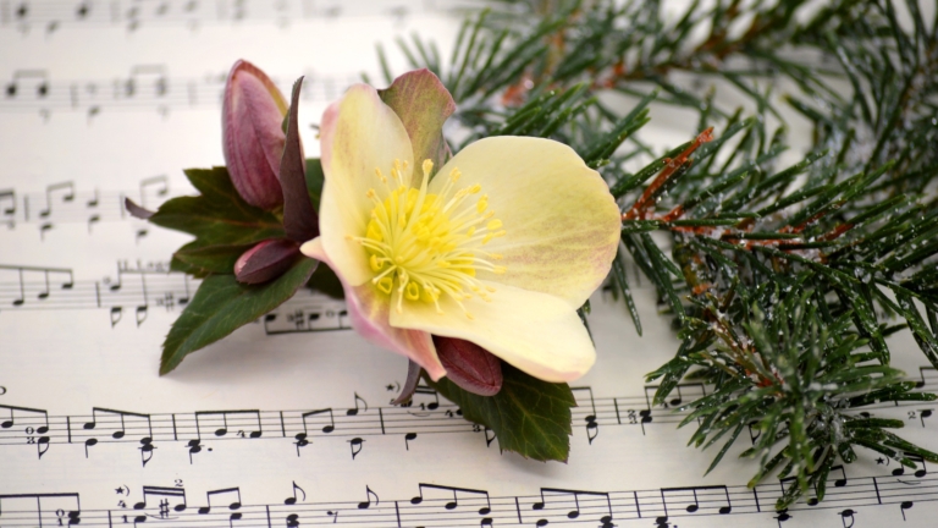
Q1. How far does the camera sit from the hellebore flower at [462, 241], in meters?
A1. 0.183

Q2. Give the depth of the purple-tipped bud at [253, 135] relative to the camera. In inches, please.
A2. 7.4

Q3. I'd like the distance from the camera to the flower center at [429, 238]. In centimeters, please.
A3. 18.0

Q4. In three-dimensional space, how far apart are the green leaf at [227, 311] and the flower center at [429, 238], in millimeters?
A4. 40

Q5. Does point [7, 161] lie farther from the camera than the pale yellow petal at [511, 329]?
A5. yes

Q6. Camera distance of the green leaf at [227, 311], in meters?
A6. 0.187

